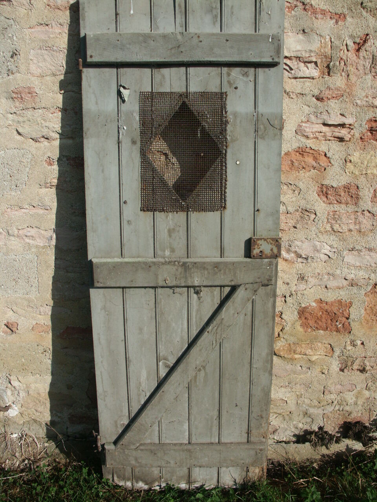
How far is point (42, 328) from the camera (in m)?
1.88
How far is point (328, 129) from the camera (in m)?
1.62
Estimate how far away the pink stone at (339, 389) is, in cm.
199.9
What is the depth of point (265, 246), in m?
1.61
